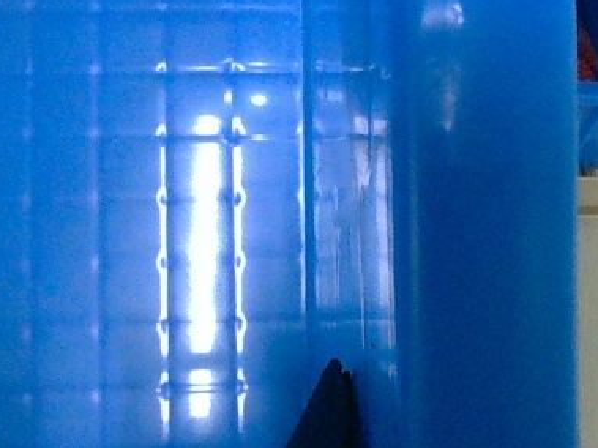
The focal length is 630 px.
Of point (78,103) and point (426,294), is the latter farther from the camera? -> No.
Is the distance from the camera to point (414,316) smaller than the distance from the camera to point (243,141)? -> Yes.
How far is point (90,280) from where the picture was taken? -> 0.220m.
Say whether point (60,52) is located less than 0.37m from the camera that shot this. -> Yes.
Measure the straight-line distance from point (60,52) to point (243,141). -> 0.068m.
